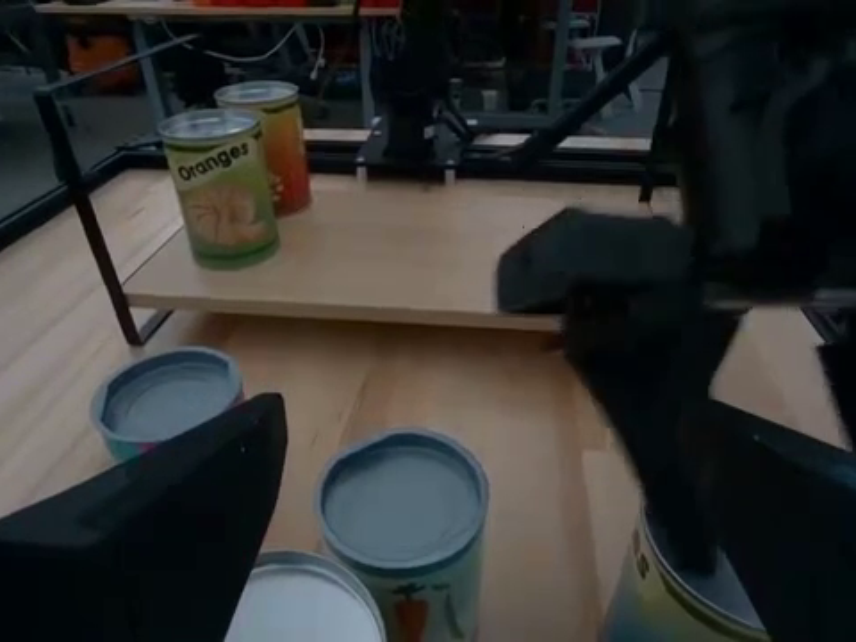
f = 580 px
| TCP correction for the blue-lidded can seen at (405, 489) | left: 2.3 cm; down: 6.2 cm |
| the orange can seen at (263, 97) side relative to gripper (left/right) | left |
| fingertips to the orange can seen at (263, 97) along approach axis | 38.8 cm |
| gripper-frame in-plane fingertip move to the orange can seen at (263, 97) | left: 15.2 cm; up: 7.1 cm |
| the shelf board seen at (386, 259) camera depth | 43.8 cm |
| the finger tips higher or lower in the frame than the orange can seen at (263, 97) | lower |
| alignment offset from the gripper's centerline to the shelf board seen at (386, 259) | left: 5.4 cm; down: 4.6 cm |
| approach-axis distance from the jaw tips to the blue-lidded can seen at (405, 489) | 6.6 cm |
